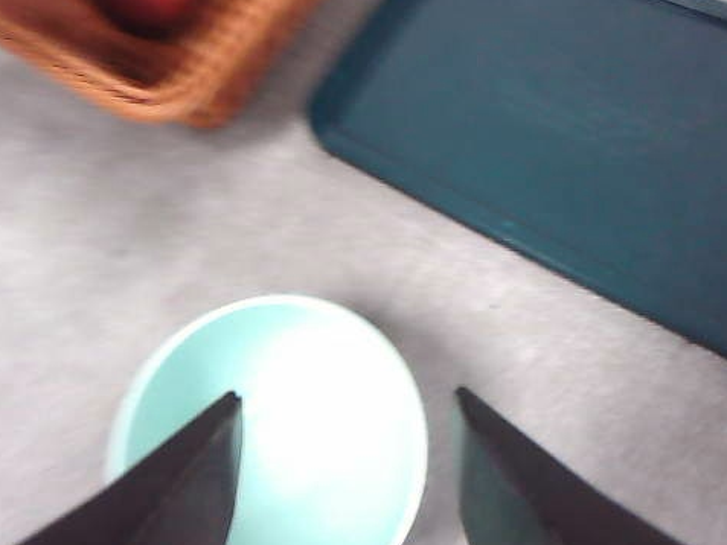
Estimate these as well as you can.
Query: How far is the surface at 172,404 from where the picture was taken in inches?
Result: 10.7
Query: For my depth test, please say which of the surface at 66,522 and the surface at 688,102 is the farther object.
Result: surface at 688,102
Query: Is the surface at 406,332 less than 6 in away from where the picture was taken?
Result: nope
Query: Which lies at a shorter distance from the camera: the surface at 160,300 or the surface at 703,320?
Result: surface at 703,320
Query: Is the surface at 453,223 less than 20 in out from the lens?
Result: yep
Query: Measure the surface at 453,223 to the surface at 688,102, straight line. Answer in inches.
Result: 4.8
